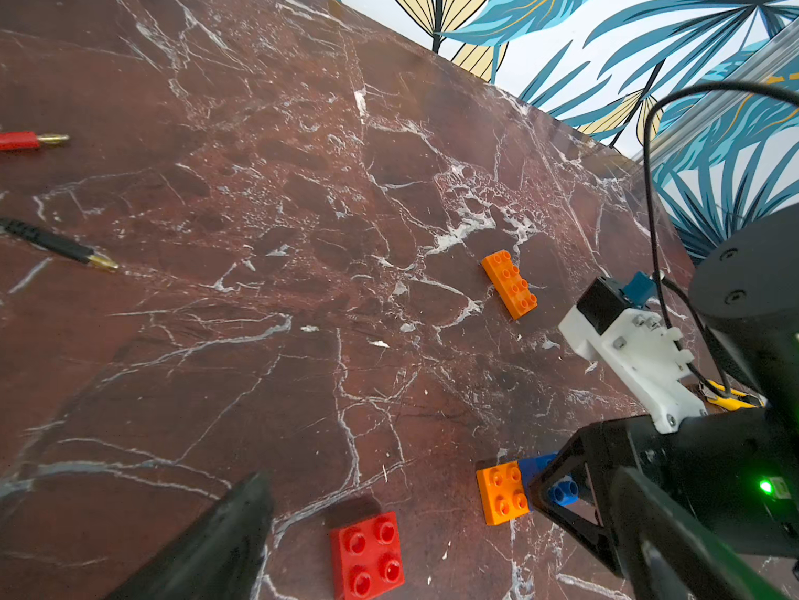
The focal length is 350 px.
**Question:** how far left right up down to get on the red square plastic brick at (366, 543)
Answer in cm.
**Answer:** 3.8 to the left / 10.4 down

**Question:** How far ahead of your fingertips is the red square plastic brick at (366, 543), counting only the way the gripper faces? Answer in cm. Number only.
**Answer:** 4.3

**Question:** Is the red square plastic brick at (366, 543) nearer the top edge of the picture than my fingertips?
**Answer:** no

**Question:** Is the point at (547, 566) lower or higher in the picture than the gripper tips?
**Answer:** lower

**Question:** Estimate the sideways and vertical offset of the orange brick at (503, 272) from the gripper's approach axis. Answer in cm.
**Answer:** 6.2 to the right / 5.7 down

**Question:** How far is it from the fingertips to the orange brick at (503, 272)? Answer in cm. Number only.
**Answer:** 26.4

